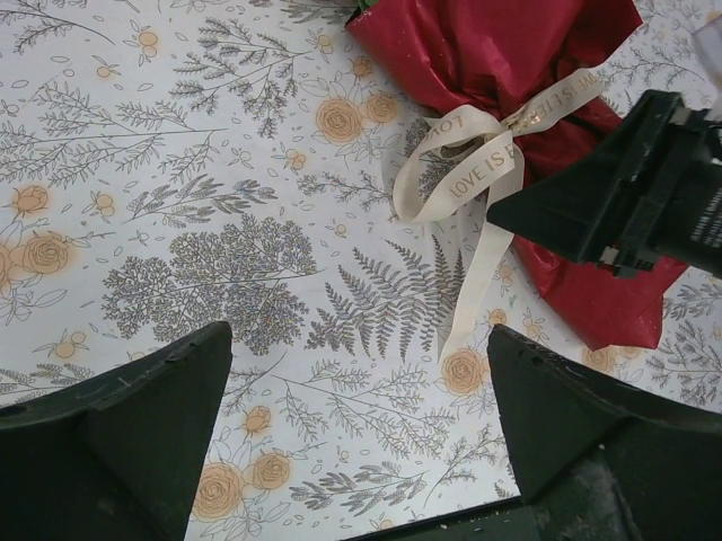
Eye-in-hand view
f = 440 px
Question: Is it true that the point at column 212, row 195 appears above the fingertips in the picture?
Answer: Yes.

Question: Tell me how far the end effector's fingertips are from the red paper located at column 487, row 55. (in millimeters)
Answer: 247 mm in a straight line.

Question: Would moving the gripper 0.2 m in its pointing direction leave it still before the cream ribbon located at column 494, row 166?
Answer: no

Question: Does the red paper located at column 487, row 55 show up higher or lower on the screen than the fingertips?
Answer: The red paper located at column 487, row 55 is higher in the photo.

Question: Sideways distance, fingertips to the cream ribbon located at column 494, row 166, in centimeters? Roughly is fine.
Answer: 9 cm to the right, roughly.

